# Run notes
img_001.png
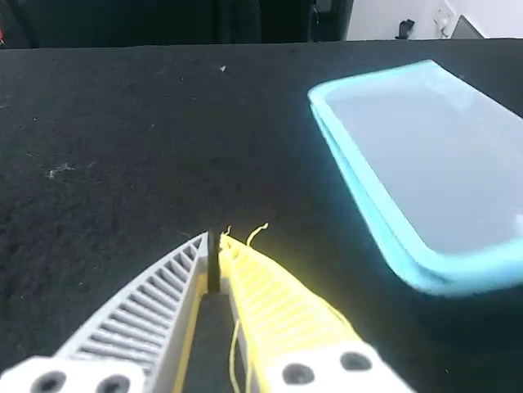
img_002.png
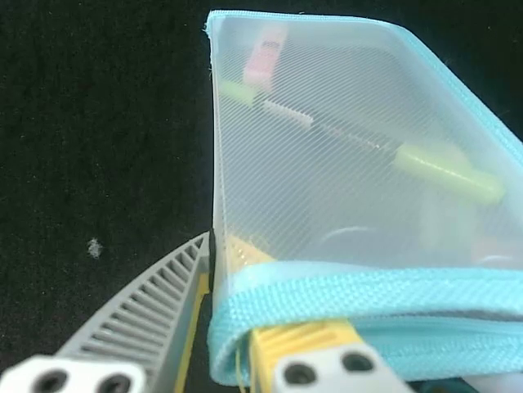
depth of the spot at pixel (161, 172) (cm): 25.0
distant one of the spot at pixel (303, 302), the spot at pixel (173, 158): spot at pixel (173, 158)
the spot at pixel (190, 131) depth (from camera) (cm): 25.5
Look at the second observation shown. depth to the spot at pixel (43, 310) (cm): 24.3
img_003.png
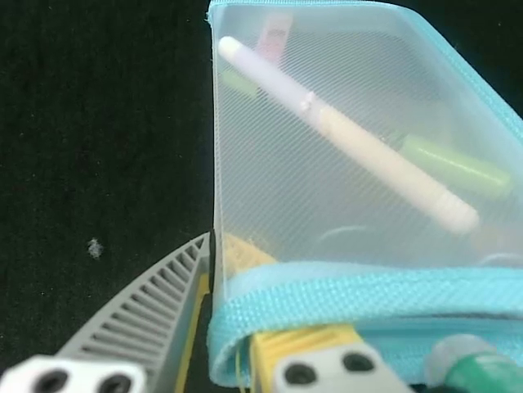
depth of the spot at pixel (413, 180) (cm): 17.8
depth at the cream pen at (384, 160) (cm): 18.4
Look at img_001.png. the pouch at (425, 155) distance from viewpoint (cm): 29.4
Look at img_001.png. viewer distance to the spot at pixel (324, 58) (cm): 44.0
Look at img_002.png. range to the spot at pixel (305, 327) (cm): 8.2
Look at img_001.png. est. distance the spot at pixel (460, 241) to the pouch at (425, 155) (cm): 8.1
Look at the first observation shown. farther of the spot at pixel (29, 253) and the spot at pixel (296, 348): spot at pixel (29, 253)
